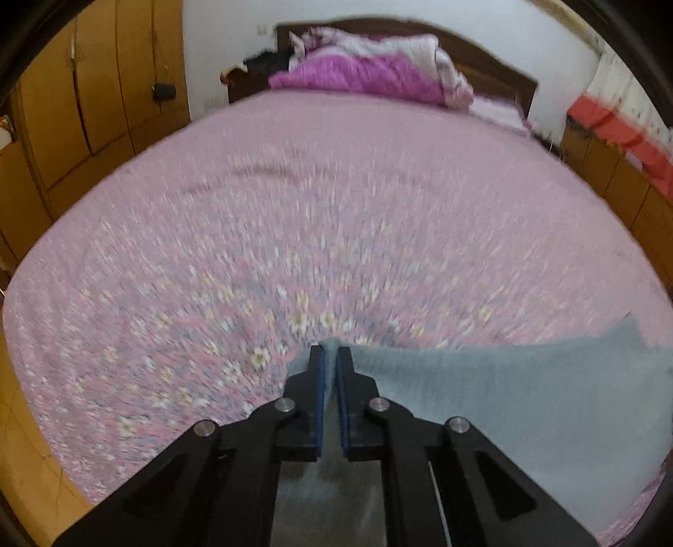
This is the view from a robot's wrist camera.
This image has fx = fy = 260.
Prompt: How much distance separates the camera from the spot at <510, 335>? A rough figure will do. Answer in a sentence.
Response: The z-distance from the camera to the spot at <510, 335> is 6 inches.

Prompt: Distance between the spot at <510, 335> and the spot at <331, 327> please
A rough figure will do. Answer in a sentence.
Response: The distance from the spot at <510, 335> to the spot at <331, 327> is 5 inches.

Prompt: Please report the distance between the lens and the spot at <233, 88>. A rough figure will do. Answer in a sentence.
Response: Looking through the camera, the spot at <233, 88> is about 49 inches away.

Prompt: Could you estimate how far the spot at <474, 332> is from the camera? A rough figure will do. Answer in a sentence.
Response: The camera sees the spot at <474, 332> at a depth of 6 inches.

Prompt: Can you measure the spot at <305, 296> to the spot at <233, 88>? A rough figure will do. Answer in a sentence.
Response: The spot at <305, 296> and the spot at <233, 88> are 72 inches apart.

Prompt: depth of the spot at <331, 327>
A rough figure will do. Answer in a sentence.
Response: The distance from the camera to the spot at <331, 327> comes out to 6 inches.

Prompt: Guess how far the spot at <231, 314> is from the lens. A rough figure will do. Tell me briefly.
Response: The depth at the spot at <231, 314> is 6 inches.

